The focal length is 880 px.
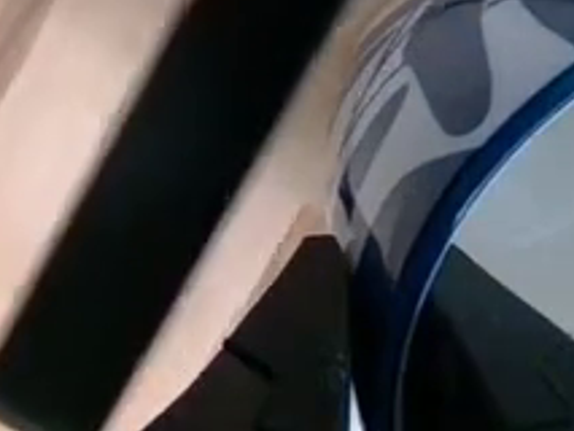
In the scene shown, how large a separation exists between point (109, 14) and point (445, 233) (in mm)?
174

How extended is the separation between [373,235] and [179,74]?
6.23 inches

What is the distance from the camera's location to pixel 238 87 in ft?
0.79

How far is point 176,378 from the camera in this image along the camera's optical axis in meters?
0.26

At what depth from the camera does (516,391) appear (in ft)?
0.23

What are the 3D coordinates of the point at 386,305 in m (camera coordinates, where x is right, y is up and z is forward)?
(0.010, -0.009, 0.088)

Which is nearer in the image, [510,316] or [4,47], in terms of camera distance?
[510,316]

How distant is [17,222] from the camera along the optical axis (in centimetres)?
24.9

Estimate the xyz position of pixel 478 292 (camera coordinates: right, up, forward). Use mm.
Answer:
(19, -7, 88)

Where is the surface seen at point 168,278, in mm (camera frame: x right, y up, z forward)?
(-34, -18, 256)

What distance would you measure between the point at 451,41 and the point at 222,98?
5.53 inches

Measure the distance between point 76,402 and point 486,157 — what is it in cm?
20.8

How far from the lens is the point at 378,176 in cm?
9.8

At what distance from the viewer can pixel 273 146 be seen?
0.811ft

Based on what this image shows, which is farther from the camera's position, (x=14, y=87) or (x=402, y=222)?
(x=14, y=87)

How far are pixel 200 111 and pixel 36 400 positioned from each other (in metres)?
0.10

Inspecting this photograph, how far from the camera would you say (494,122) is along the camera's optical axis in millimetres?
84

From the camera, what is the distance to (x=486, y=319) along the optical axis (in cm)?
8.2

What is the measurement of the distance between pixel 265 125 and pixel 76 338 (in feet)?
0.27

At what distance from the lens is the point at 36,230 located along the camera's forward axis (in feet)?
0.82

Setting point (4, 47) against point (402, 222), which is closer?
point (402, 222)
